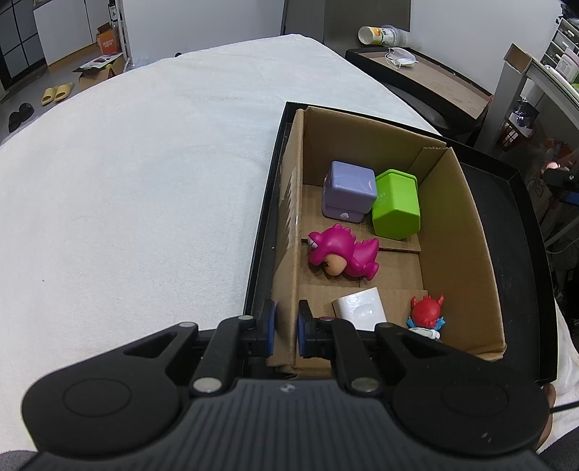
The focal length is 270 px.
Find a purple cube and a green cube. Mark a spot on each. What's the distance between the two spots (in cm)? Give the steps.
Purple cube: at (348, 193), depth ≈ 23.4 cm
Green cube: at (394, 210), depth ≈ 22.6 cm
Gap across the image ≈ 4.4 cm
Depth gap = 23.4 - 22.6 = 0.8 cm
Straight-line distance = √(gap across the image² + depth gap²) = √(4.4² + 0.8²) = 4.5 cm
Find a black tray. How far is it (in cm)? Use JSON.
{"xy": [497, 188], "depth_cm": 34.1}
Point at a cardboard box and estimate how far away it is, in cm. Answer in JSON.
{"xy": [447, 260], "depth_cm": 21.0}
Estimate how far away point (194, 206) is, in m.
0.27
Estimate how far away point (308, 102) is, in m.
0.39
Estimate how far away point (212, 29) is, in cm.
110.9
